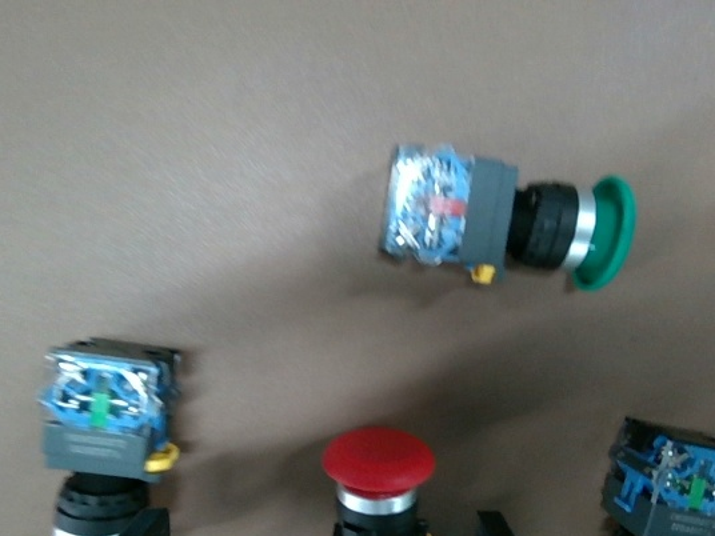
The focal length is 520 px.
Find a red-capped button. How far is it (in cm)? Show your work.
Position in the image: (376, 460)
Opposite edges: (323, 462), (434, 462)
Size in the image = 434 - 323 = 111 px
Physical size ~ 3.8 cm
Depth = focal length * physical size / size in the image = 520 * 3.8 / 111 = 17.8 cm
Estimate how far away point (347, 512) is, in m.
0.174
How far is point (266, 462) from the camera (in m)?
0.197
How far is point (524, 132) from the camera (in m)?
0.185
